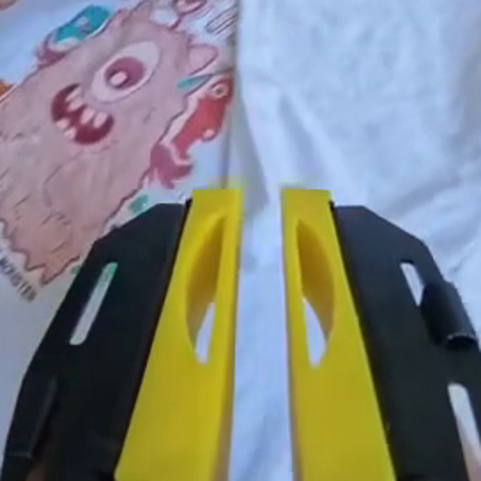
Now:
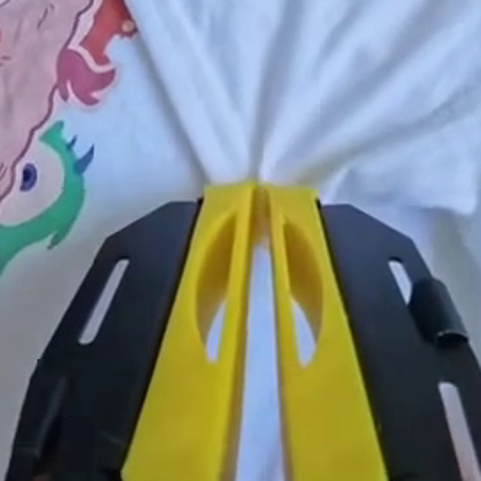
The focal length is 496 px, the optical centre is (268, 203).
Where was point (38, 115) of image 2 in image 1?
[129, 189]
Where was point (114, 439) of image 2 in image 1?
on the gripper
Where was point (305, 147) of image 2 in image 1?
hidden
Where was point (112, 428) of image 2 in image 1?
on the gripper
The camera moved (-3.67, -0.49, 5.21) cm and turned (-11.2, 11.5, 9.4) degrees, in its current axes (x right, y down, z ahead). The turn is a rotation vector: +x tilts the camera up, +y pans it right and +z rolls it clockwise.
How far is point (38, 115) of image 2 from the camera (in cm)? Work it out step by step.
In image 1: (129, 189)
Lens distortion: too large to triangulate
Depth ~ 19.1 cm
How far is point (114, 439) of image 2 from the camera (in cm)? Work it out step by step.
In image 1: it moves with the camera, so can't triangulate
Depth ~ 6.3 cm
